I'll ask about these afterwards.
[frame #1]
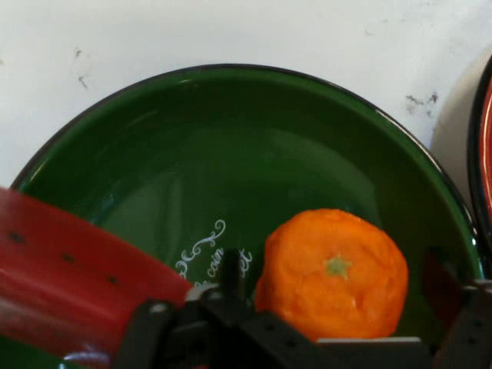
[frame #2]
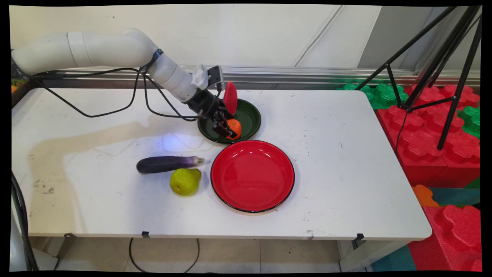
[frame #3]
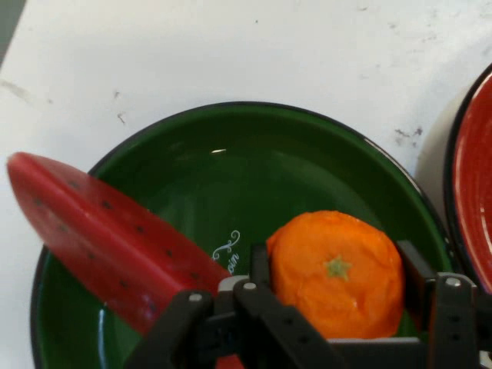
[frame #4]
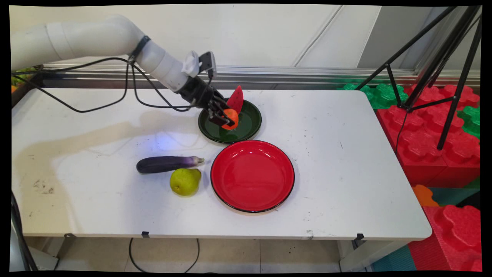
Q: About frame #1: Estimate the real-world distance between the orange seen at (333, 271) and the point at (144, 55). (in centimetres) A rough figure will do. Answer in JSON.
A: {"result_cm": 17}
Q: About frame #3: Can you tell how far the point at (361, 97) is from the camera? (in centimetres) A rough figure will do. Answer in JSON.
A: {"result_cm": 31}
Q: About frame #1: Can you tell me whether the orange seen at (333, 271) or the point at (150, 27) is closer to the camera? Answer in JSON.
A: {"result": "orange seen at (333, 271)"}
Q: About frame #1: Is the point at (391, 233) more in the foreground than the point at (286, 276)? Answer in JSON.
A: {"result": false}
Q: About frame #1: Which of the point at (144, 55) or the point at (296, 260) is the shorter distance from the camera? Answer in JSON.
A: {"result": "point at (296, 260)"}
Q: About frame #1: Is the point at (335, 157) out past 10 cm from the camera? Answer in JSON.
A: {"result": true}
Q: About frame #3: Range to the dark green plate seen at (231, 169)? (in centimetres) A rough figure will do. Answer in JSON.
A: {"result_cm": 29}
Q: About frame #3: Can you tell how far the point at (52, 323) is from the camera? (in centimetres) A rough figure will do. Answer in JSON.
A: {"result_cm": 25}
